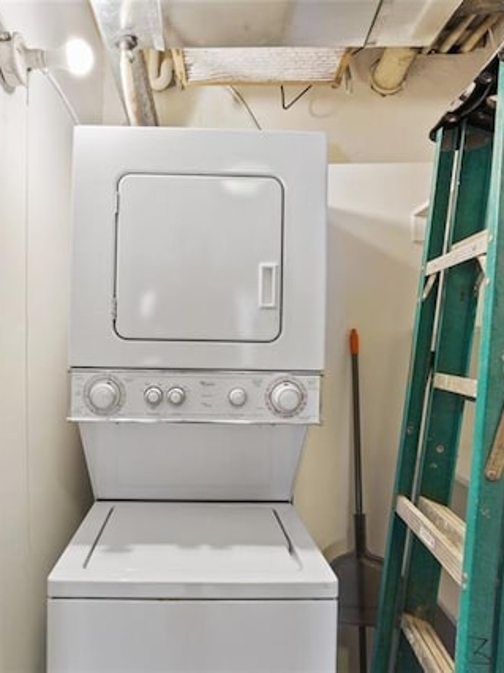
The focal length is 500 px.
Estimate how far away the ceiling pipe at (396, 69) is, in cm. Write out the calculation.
Edges: (402, 47), (380, 95)
Physical size ≈ 23.1 cm
Size in the image = √((402 − 380)² + (95 − 47)²) = 53 px
Distance = focal length × physical size / size in the image = 500 × 23.1 / 53 = 217.9 cm
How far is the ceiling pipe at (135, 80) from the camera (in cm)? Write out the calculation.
Edges: (125, 34), (143, 126)
Physical size ≈ 34.8 cm
Size in the image = √((143 − 125)² + (126 − 34)²) = 94 px
Distance = focal length × physical size / size in the image = 500 × 34.8 / 94 = 185.1 cm
